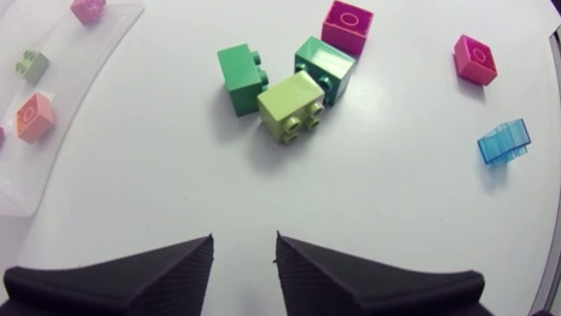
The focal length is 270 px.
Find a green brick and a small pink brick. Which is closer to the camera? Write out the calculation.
Green brick: pixel (246, 76), depth: about 14.6 cm
Small pink brick: pixel (347, 19), depth: about 16.7 cm
Comparison: 14.6 < 16.7
Answer: green brick
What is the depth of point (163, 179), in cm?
16.9
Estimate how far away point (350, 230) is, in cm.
14.5
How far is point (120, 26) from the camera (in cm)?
22.0
